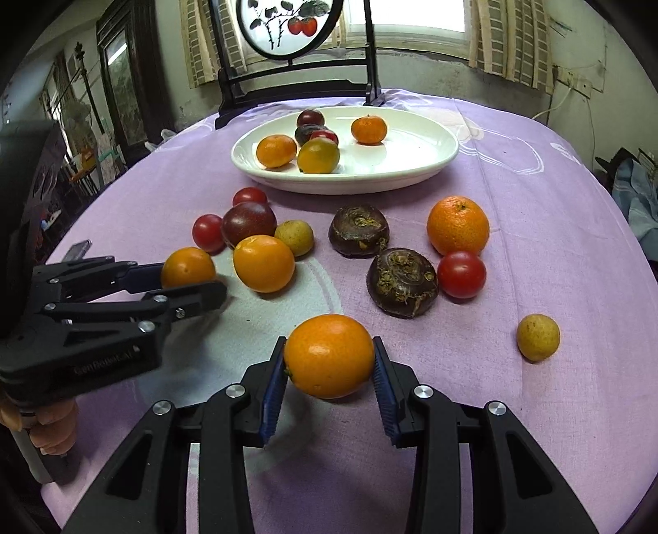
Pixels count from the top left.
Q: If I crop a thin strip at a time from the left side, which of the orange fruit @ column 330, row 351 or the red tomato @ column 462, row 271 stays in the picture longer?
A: The red tomato.
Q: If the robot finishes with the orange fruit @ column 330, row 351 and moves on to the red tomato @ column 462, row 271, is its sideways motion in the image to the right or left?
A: Right.
